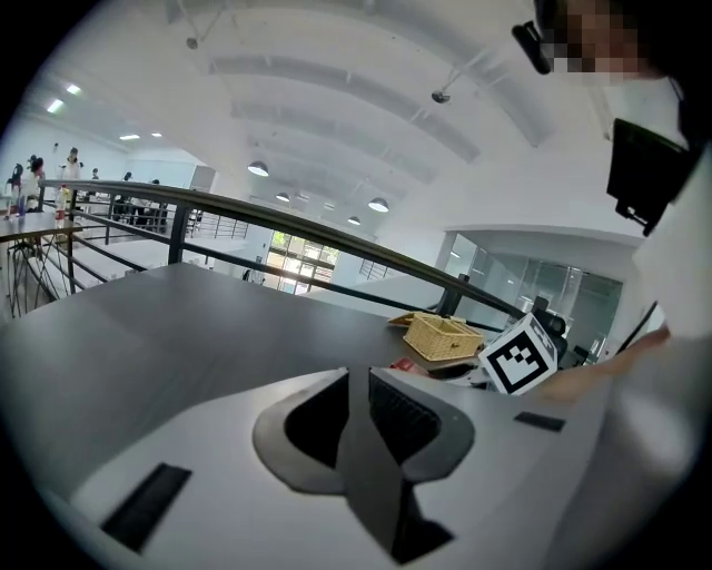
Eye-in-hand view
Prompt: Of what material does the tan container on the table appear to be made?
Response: It appears to be made of a woven natural material, such as wicker or straw.

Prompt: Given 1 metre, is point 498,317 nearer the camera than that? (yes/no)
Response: no

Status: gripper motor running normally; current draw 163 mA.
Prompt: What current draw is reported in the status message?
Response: The reported current draw is 163 mA.

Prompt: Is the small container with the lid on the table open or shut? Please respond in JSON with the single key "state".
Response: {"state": "open"}

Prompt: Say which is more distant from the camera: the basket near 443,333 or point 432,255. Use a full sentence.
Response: For the basket near 443,333 versus point 432,255, the deeper object is point 432,255.

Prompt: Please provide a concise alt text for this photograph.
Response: A fisheye view over gripper jaws shows a dark tabletop beside a railing in a bright, white-walled interior.

